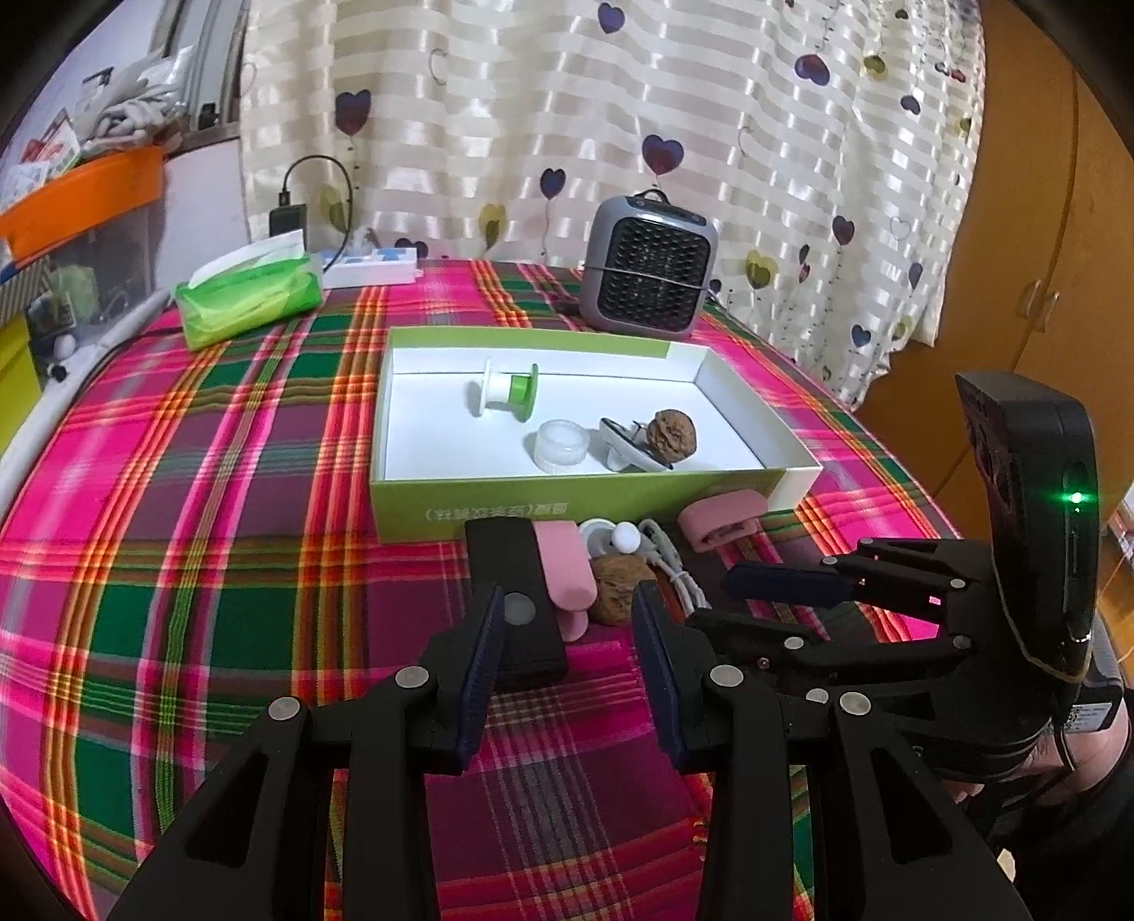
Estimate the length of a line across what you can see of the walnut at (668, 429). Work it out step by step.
Real span ~ 3.1 cm
Edges: (659, 411), (683, 459)
Span in pixels = sqrt((683 - 659)**2 + (459 - 411)**2) = 54 px
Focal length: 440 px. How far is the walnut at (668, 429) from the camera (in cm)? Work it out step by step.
Depth = focal length * real span / span in pixels = 440 * 3.1 / 54 = 25.3 cm
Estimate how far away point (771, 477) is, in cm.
21.6
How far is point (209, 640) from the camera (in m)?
0.119
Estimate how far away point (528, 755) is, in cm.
12.3
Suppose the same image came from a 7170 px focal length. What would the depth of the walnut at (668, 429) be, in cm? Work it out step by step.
Depth = focal length * real span / span in pixels = 7170 * 3.1 / 54 = 411.6 cm
